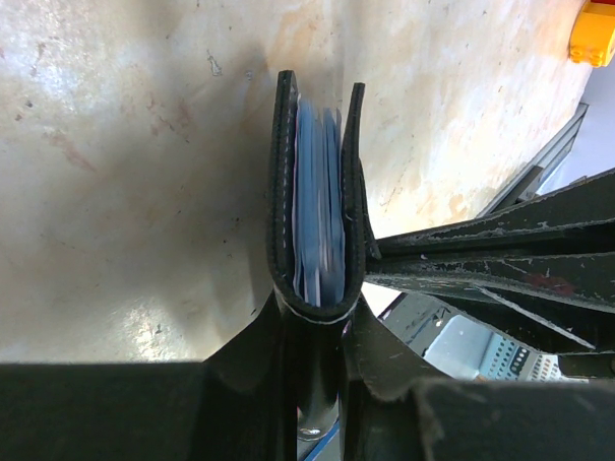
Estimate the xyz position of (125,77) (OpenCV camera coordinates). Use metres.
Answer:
(-0.038, -0.032, 0.091)

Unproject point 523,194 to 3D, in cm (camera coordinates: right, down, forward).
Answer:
(22.4, -3.7, 45.0)

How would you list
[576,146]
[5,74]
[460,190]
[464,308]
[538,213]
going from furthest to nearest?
[576,146] > [460,190] > [464,308] > [538,213] > [5,74]

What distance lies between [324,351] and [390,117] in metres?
0.124

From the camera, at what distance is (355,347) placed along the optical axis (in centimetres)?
8.9

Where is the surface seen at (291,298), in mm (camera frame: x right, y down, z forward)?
(-3, 12, 78)

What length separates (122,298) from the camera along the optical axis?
0.114 metres

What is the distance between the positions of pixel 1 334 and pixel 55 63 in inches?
2.25

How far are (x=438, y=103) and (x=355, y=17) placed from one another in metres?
0.093

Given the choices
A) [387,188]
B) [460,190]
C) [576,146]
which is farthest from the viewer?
[576,146]

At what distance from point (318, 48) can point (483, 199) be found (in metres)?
0.282

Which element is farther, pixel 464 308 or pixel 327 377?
pixel 464 308

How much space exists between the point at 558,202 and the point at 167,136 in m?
0.107

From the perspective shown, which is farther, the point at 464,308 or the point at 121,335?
the point at 464,308

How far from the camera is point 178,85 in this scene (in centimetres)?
10.2

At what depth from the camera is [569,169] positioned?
66.6 cm

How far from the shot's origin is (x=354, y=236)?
91 mm

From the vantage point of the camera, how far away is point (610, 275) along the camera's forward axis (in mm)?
109

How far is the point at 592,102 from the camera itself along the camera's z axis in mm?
609

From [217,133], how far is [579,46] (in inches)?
15.77

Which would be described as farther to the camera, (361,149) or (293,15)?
(361,149)

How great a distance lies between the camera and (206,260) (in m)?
0.133

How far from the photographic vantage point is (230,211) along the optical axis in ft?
0.436
